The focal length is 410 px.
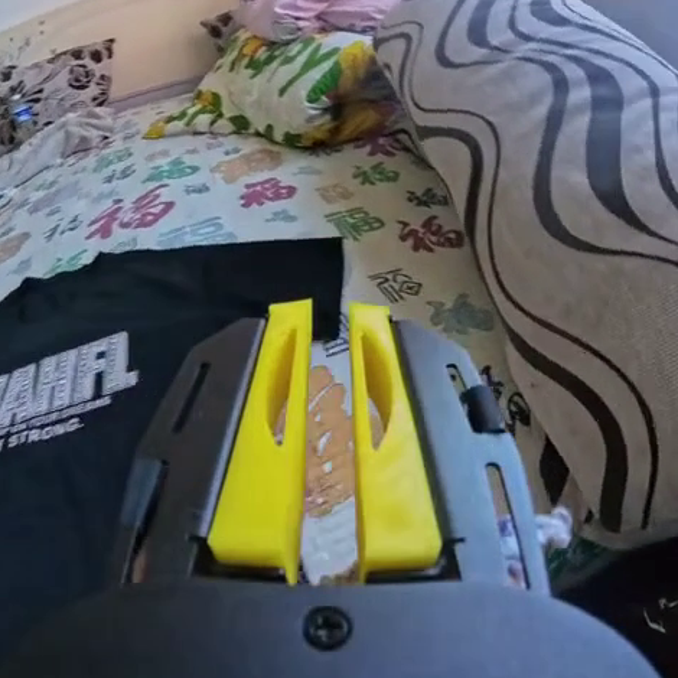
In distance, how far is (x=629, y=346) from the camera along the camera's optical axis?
0.308 metres

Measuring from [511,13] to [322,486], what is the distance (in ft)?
2.510

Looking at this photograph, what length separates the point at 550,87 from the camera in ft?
1.407

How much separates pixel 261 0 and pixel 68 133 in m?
0.994

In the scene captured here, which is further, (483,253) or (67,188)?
(67,188)

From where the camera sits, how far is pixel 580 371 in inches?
13.65

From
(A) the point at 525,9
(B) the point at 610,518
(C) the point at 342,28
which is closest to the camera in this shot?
(B) the point at 610,518

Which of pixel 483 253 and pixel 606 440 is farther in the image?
pixel 483 253

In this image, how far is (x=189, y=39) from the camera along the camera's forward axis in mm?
1851

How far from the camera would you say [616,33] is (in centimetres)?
42.1

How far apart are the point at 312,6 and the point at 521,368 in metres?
1.286

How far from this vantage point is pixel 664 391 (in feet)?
0.901

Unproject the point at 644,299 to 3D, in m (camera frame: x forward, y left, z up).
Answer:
(0.301, -0.269, 0.033)

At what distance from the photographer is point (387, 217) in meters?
0.828

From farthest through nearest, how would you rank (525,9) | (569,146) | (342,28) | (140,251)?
1. (342,28)
2. (140,251)
3. (525,9)
4. (569,146)

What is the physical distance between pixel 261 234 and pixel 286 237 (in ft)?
0.177

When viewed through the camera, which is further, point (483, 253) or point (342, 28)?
point (342, 28)

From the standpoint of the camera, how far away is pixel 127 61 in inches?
70.72

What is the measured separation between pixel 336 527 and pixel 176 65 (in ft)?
8.237

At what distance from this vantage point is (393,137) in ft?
3.715

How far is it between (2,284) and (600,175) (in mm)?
1147

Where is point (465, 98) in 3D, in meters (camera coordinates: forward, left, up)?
(0.529, -0.189, 0.355)

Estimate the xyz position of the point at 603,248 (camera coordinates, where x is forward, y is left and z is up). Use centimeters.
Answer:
(34.1, -25.6, 8.5)
